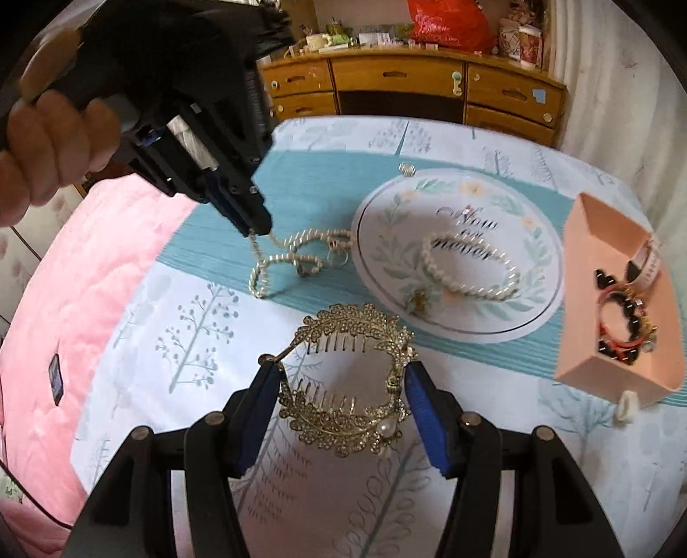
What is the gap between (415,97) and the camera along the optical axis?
780 millimetres

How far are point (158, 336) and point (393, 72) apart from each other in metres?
1.001

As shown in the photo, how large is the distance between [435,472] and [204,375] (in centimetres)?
17.6

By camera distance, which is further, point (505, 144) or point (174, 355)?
point (505, 144)

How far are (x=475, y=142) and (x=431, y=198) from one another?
16.3 cm

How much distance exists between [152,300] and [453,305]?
289 mm

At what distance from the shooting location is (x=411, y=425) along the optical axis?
139mm

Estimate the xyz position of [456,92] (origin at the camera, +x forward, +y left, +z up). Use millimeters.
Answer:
(685, -379, 638)

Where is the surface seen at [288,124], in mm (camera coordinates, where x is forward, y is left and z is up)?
(432, 100, 289)

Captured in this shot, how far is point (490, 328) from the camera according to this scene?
0.165 m

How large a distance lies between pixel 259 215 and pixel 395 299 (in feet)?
0.358

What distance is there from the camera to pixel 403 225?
0.233 metres

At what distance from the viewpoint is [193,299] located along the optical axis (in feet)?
0.734

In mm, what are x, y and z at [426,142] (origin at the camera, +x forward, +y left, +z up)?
(319, -112, 188)

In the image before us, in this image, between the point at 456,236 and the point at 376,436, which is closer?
the point at 376,436

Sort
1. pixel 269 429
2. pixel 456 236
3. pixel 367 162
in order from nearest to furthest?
pixel 269 429 → pixel 456 236 → pixel 367 162

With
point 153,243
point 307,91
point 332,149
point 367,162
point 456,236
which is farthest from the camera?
point 307,91

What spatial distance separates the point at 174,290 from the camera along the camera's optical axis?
23.6cm

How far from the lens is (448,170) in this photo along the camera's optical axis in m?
0.274

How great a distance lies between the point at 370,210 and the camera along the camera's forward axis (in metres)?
0.250

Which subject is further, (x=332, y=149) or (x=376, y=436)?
(x=332, y=149)

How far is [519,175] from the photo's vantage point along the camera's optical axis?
26.0 cm

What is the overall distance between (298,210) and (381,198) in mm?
84
